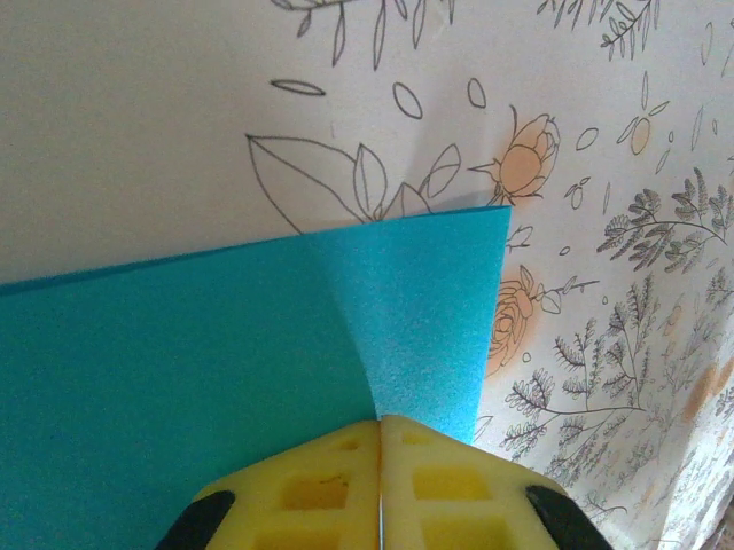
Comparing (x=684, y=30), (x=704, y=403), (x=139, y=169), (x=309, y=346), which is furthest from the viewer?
(x=704, y=403)

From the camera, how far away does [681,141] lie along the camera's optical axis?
13.2cm

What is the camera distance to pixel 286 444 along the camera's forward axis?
0.077 meters

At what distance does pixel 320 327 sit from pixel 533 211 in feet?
0.187

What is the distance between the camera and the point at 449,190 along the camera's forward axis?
0.082 m

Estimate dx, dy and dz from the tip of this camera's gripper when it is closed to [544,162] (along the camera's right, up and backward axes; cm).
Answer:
(3.6, 5.9, -0.2)

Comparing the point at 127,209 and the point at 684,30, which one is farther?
the point at 684,30

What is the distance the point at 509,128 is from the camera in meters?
0.086

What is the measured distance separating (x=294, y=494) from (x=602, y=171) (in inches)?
4.00

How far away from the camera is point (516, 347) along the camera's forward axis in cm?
11.5

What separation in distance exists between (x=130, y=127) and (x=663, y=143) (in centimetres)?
13.5

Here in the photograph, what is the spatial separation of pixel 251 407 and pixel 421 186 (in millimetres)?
46

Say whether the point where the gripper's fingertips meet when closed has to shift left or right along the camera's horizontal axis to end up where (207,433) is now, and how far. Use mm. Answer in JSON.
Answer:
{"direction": "left", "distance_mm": 27}

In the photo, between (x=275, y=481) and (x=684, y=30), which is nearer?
(x=275, y=481)

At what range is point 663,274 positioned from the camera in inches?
6.25

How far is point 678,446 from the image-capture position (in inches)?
10.49

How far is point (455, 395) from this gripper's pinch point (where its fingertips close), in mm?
21

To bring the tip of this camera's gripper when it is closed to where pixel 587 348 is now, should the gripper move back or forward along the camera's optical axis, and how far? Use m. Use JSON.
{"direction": "forward", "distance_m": 0.048}

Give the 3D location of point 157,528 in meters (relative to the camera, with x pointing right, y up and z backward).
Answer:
(-0.033, -0.039, -0.068)

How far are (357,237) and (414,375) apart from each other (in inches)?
1.35

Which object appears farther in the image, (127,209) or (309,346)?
(309,346)

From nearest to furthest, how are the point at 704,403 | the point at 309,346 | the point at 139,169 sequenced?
the point at 139,169 → the point at 309,346 → the point at 704,403

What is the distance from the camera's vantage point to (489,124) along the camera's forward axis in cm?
8.2

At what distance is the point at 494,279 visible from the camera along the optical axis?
0.316 ft

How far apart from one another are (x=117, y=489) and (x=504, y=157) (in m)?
0.086

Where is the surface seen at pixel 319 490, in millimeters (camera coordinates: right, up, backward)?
(-8, -35, -72)

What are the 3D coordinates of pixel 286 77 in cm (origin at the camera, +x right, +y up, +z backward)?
(-1.1, 2.6, -5.8)
